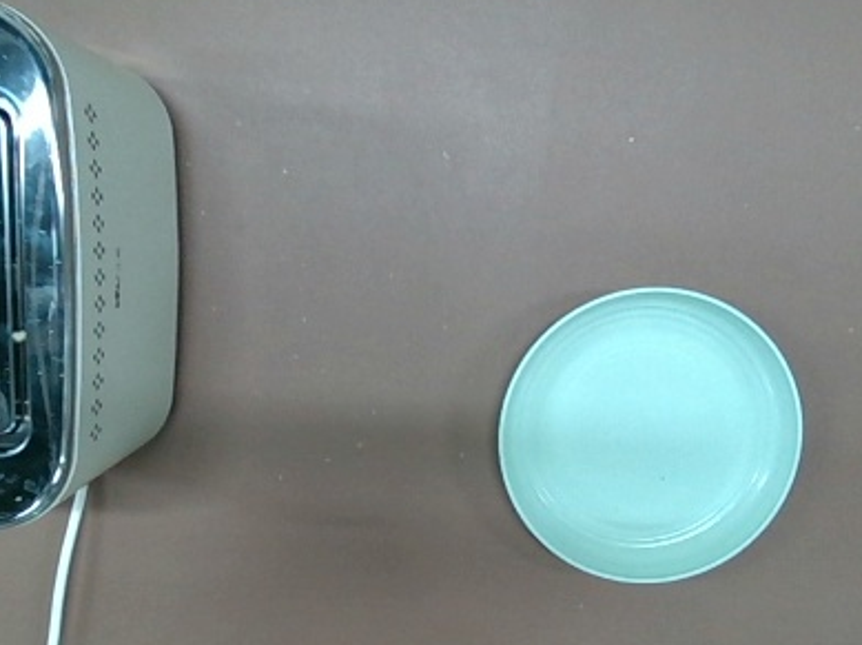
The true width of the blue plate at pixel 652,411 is 19.9 centimeters.
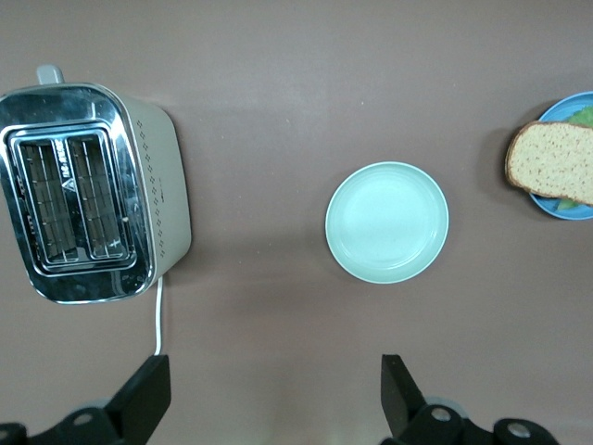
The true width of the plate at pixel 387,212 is 19.9 centimeters.
